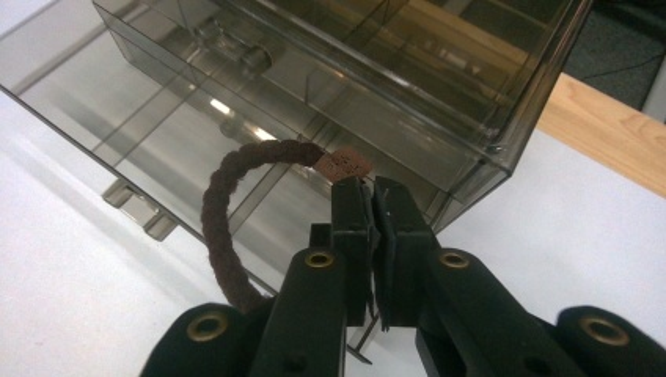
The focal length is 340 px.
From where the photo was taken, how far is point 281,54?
13.6 cm

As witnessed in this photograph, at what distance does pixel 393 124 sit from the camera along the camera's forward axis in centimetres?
12.7

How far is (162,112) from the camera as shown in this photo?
0.225 meters

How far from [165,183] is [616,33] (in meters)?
1.798

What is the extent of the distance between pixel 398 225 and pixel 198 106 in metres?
0.196

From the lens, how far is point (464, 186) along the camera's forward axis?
12.8 cm

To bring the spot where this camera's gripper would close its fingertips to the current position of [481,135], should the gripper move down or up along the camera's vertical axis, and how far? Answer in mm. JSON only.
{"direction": "up", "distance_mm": 24}

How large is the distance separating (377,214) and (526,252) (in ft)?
0.542

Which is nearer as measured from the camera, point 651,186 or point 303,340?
point 303,340

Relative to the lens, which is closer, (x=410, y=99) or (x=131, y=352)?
(x=410, y=99)

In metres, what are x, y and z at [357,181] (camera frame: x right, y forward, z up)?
(0.007, 0.102, 0.002)

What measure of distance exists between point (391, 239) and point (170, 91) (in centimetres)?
21.5

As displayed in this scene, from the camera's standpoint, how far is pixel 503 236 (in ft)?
0.699

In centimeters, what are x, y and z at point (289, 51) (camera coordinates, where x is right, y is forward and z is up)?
(-1.6, 13.1, 5.3)

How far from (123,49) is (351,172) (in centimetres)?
20.6

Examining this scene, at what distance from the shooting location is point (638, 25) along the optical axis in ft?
4.551

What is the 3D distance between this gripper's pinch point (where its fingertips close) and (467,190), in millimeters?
45

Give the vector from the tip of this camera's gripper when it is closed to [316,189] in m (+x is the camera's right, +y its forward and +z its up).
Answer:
(-0.019, 0.101, 0.006)

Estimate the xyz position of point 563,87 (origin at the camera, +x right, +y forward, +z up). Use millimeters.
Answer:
(207, 304, 91)

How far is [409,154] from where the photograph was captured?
0.445 ft

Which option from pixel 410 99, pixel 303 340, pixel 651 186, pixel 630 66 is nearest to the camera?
pixel 303 340

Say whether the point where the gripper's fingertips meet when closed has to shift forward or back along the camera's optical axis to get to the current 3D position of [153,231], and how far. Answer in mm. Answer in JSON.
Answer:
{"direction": "forward", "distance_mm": 32}

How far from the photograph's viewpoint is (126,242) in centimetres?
18.9

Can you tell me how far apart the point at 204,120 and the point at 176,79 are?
41 millimetres

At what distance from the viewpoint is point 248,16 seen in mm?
130

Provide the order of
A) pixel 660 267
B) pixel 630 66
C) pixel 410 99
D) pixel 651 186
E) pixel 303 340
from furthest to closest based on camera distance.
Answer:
1. pixel 630 66
2. pixel 651 186
3. pixel 660 267
4. pixel 410 99
5. pixel 303 340

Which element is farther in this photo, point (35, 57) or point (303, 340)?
point (35, 57)
